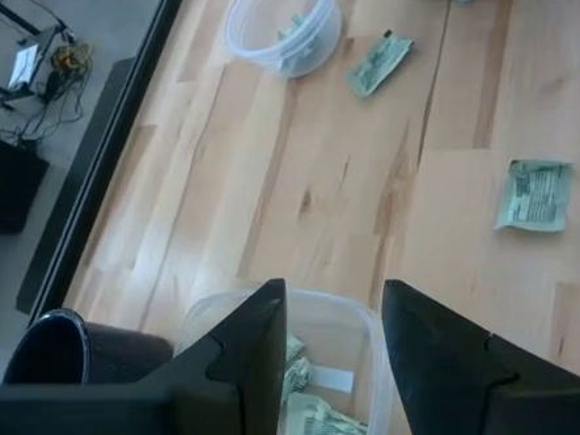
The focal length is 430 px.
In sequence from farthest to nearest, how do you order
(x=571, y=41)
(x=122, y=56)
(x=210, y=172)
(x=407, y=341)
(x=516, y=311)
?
(x=122, y=56) > (x=210, y=172) > (x=571, y=41) > (x=516, y=311) > (x=407, y=341)

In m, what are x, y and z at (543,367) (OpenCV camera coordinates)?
(0.038, 0.022, 0.062)

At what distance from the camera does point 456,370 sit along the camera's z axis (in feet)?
0.217

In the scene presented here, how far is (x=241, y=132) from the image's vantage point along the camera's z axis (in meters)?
0.399

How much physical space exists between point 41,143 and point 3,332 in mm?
1193

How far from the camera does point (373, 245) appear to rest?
0.932 ft

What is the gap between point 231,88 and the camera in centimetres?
43.1

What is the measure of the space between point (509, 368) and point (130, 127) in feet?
1.689

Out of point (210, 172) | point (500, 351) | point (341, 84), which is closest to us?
point (500, 351)

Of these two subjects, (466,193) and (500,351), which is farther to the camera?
(466,193)

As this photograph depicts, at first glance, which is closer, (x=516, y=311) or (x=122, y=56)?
(x=516, y=311)

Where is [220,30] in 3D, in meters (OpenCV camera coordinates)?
(-0.078, -0.209, 0.478)

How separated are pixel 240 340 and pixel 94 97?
111.39 inches

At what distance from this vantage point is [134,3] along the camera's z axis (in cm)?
272.0

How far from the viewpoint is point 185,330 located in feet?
1.124

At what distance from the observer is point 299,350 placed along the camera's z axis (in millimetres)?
283

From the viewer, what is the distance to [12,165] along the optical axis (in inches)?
94.53

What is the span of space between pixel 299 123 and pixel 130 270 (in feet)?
0.708

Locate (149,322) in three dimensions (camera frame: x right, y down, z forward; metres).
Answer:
(-0.124, 0.093, 0.373)

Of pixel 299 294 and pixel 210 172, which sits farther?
pixel 210 172

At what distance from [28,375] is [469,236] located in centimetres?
32.3

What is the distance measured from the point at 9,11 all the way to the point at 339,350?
3.838 m

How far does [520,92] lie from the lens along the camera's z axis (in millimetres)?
267
